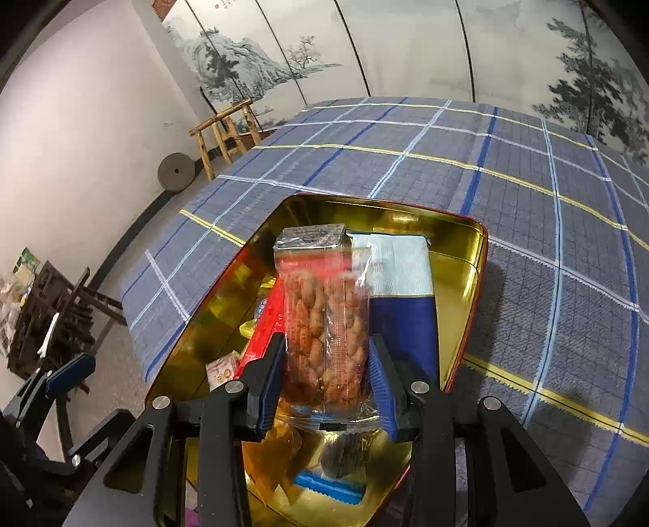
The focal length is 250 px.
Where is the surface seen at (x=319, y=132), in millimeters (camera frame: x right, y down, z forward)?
(-13, -279, 435)

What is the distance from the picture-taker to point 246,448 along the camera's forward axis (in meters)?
0.104

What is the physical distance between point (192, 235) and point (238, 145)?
1.043 meters

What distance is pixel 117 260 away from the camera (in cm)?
221.1

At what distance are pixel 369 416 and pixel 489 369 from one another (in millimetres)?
93

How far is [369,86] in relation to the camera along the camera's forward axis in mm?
919

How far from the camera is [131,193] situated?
2111 mm

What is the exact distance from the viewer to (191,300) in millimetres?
263

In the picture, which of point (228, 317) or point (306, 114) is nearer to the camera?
point (228, 317)

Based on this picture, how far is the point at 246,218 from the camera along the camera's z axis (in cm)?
32.2

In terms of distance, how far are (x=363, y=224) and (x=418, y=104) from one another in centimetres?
40.6

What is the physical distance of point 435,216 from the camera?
0.161 metres

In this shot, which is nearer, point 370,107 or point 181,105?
point 370,107

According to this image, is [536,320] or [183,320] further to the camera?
[183,320]

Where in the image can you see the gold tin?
(471, 284)

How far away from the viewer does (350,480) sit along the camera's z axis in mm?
111

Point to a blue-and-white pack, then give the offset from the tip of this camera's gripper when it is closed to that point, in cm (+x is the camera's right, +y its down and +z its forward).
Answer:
(402, 284), offset (4.7, -3.0, 2.3)

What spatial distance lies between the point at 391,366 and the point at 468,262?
0.414ft

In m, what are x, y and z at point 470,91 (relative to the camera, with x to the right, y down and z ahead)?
(0.566, -0.719, 0.653)
